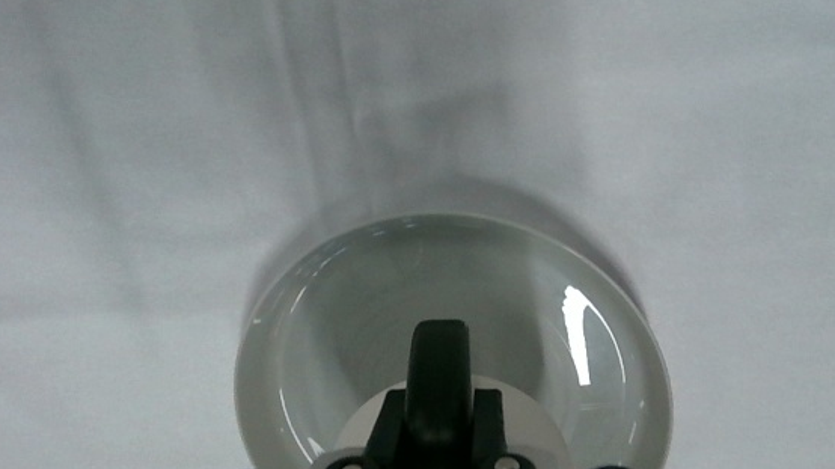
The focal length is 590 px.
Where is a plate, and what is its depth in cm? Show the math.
Pixel: (559, 335)
Edges: (240, 352), (656, 344)
Apparent size = sqrt((656 - 240)^2 + (352 - 344)^2) = 416 px
Physical size ≈ 17.4 cm
Depth = focal length * physical size / apparent size = 590 * 17.4 / 416 = 24.7 cm
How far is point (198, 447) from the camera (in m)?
0.277
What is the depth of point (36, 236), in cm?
25.2
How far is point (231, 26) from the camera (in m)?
0.220
